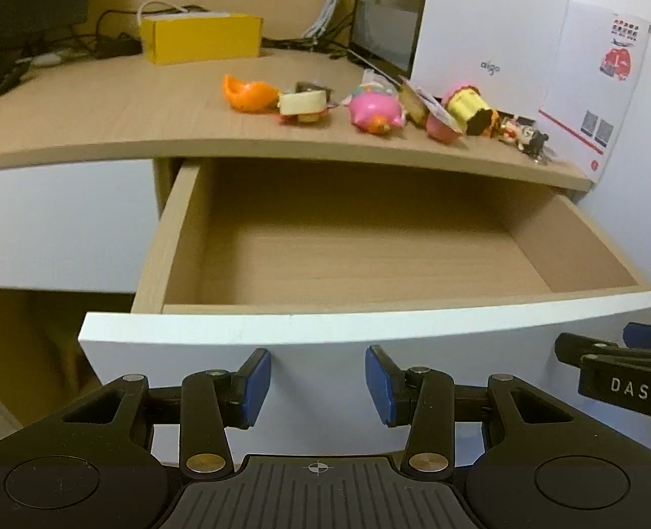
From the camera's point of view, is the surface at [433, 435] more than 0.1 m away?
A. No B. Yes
A
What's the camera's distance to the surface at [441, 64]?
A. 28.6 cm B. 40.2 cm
B
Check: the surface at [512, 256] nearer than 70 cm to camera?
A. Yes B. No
A
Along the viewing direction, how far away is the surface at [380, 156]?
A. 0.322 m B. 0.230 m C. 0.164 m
A
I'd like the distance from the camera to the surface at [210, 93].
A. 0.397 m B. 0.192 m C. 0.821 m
A
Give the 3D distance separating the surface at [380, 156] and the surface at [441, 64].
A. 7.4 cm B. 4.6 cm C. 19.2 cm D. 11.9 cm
C
